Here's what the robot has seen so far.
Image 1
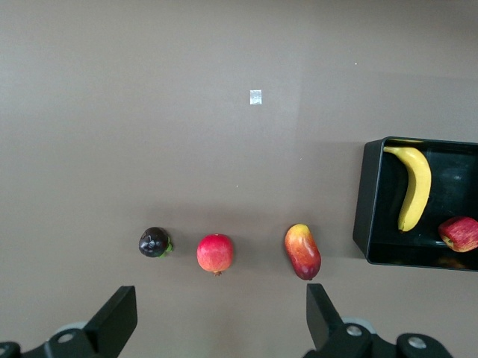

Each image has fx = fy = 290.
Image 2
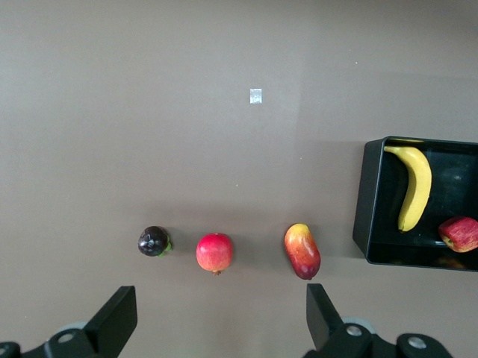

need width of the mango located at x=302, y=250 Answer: To grasp the mango located at x=302, y=250, the gripper must open about 0.066 m.
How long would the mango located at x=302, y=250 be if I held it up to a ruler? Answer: The real-world length of the mango located at x=302, y=250 comes to approximately 0.114 m.
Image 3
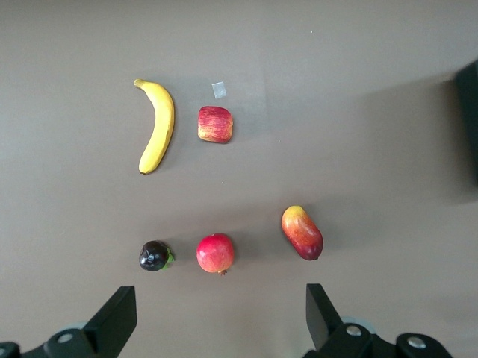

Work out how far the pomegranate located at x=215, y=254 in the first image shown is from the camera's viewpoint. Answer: The z-distance from the camera to the pomegranate located at x=215, y=254 in the first image shown is 0.583 m.
